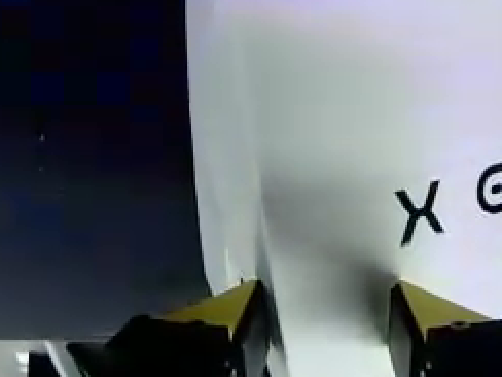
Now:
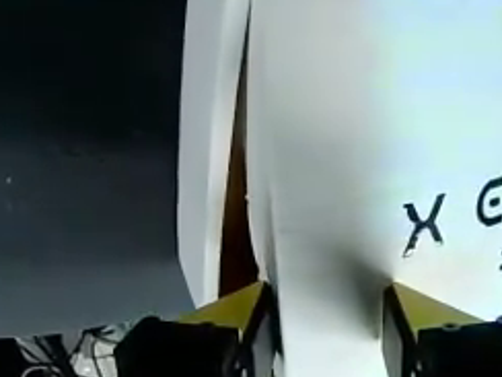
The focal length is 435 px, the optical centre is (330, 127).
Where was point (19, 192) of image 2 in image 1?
[46, 160]
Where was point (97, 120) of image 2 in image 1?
[122, 77]
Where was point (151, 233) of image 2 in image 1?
[182, 214]
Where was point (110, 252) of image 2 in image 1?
[140, 236]
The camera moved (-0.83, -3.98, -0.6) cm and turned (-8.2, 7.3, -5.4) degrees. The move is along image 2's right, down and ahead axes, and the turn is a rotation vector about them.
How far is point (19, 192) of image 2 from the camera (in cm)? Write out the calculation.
In image 1: (46, 160)
Lens distortion: too large to triangulate
Depth by eye ~ 12.5 cm
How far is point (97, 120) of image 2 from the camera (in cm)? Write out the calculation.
In image 1: (122, 77)
Lens distortion: too large to triangulate
Depth by eye ~ 12.6 cm
